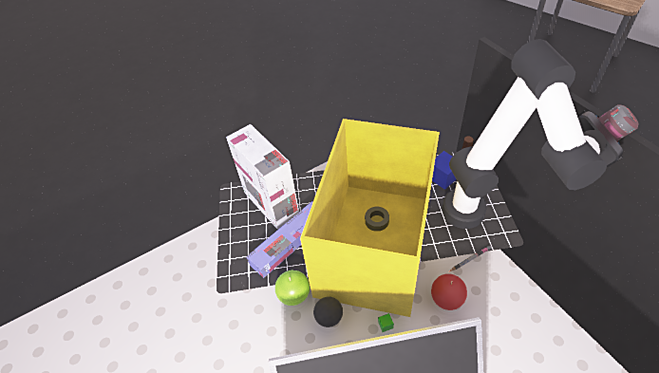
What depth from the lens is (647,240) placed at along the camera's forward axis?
40.88 inches

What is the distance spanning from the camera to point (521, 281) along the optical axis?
933 mm

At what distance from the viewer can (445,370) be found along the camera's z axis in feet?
2.382

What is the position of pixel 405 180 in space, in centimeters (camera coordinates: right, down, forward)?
(17.6, -1.3, 104.7)

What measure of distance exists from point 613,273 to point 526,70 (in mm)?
732

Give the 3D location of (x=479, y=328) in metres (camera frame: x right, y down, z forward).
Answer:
(0.233, 0.221, 0.709)

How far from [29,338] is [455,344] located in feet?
2.650

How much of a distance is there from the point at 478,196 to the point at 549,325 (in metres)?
0.281

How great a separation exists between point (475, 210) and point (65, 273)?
157.7 centimetres

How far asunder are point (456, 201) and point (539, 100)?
311 mm

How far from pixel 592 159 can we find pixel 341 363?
1.693ft

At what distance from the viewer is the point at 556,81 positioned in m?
0.739

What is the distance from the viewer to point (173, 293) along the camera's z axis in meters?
0.977

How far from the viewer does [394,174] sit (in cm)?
104.0

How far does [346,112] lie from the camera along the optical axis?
2.303m

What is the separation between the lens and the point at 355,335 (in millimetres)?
891

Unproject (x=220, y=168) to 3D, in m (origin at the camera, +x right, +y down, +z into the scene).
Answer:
(-0.488, -0.083, 2.116)

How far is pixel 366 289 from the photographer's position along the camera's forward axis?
859mm
